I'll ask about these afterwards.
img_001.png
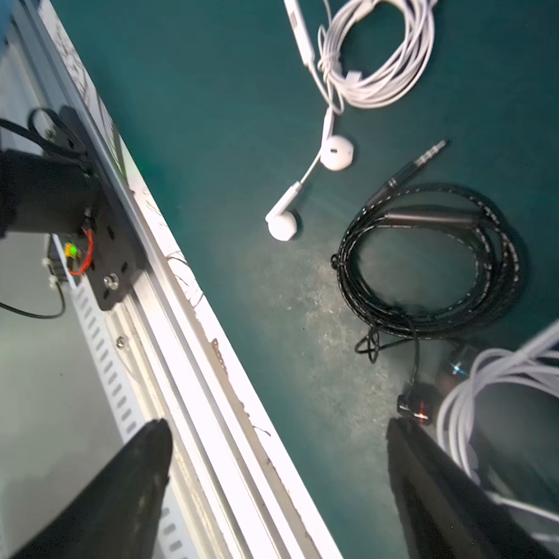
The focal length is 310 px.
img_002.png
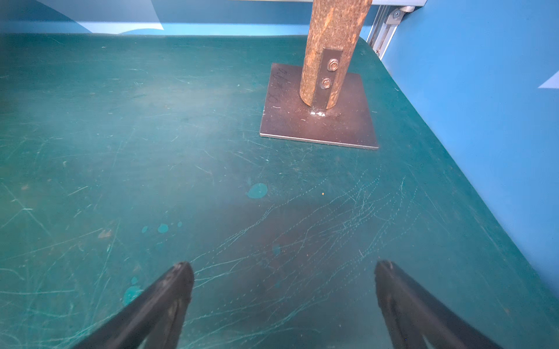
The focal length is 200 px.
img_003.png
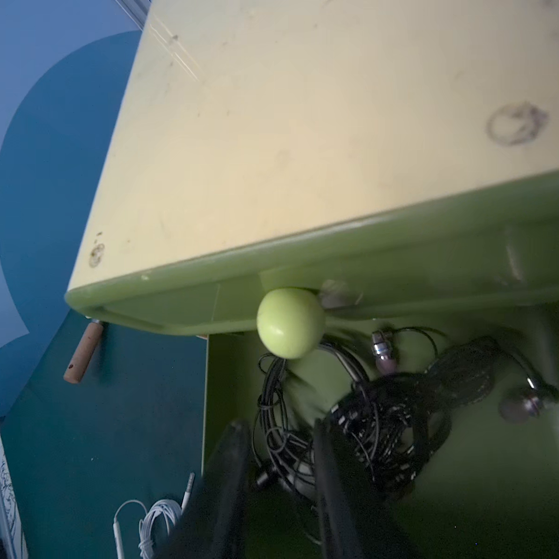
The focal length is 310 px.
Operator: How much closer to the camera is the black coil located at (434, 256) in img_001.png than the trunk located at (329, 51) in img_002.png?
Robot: 5.0 centimetres
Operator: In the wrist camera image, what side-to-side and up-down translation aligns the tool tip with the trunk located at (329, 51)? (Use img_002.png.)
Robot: Right by 4.9 centimetres and up by 9.6 centimetres
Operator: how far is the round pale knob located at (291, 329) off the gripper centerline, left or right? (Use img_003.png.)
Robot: Right by 0.5 centimetres
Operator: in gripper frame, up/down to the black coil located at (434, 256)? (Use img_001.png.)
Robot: Up by 2.6 centimetres
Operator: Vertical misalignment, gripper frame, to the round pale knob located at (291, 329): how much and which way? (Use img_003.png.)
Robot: Up by 2.6 centimetres
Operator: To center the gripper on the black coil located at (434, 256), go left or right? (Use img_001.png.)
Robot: Right
